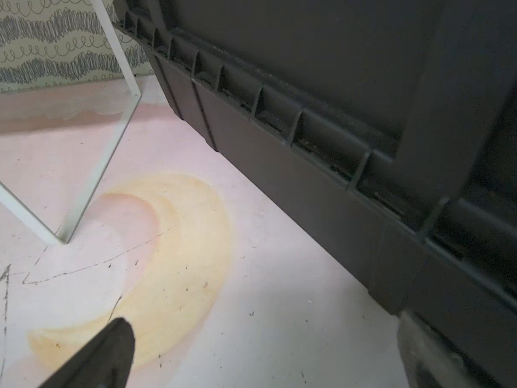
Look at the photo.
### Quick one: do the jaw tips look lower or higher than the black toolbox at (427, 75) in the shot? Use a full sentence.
In the shot, the jaw tips appear lower than the black toolbox at (427, 75).

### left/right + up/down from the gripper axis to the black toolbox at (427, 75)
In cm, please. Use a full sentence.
To center the black toolbox at (427, 75) on the tool axis, the gripper moves 4.0 centimeters right and 7.5 centimeters up.

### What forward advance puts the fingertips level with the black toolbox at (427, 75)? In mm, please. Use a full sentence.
The black toolbox at (427, 75) lies ahead of the gripper tips, along the gripper axis, by 11 millimeters.

